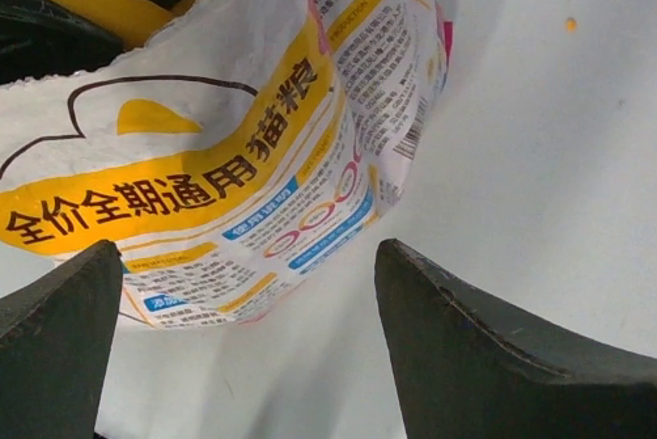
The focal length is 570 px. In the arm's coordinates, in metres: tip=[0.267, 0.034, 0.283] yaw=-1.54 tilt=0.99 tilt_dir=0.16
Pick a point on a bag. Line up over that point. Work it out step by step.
Bag: at (217, 152)
Spot straight below the gripper: (286, 246)
Error right in the image ≈ -0.009 m
Error up in the image ≈ 0.027 m
Image right, in the arm's axes = (cos(yaw), sin(yaw)) = (cos(-1.54), sin(-1.54)) = (0.031, -1.000)
Image up, in the arm's axes = (-sin(yaw), cos(yaw)) = (1.000, 0.031)
Move = error right × image right + error up × image up = -0.009 × (0.031, -1.000) + 0.027 × (1.000, 0.031) = (0.027, 0.010) m
Goal = tip + move = (0.267, 0.034) + (0.027, 0.010) = (0.294, 0.044) m
Length of the move = √(0.027² + 0.010²) = 0.029 m
Already lined up (within 0.02 m)? 0.029 ≥ 0.02, so no
